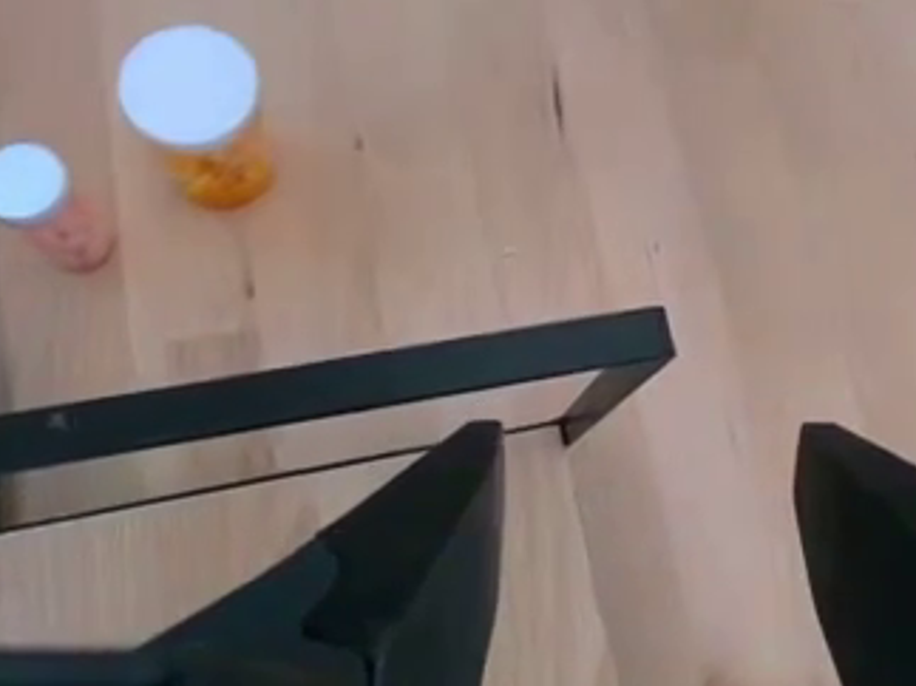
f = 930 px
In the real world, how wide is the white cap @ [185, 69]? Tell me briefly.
4.4 centimeters or so.
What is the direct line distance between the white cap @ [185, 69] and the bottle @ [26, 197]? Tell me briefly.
Roughly 6.6 centimeters.
